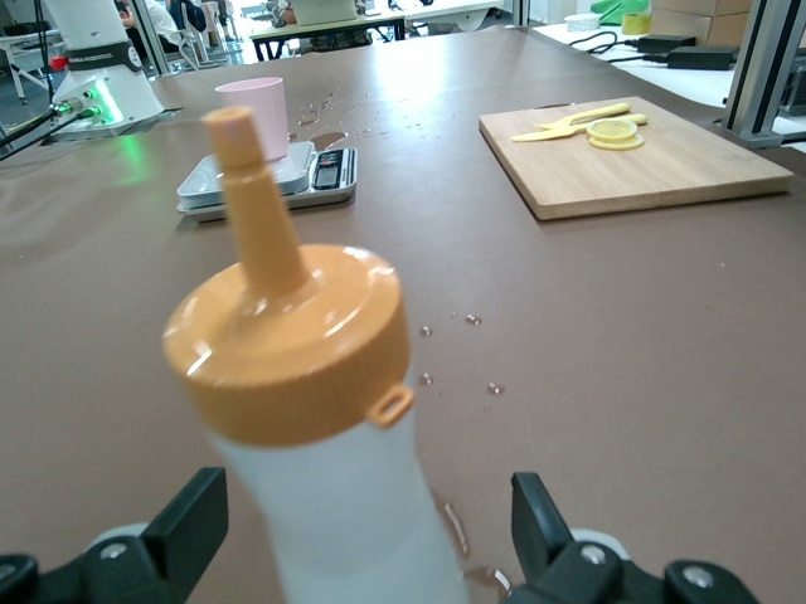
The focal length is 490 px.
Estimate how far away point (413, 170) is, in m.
0.61
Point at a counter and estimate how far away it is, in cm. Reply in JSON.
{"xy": [655, 340], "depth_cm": 31.3}
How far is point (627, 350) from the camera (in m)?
0.31
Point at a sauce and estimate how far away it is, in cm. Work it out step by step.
Location: (309, 415)
Opposite edges: (186, 391), (409, 342)
Apparent size = √((409 - 186)² + (391 - 342)²) = 228 px
Actual size ≈ 4.7 cm
Distance from the camera = focal length · actual size / apparent size = 490 · 4.7 / 228 = 10.1 cm
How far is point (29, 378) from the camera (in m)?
0.35
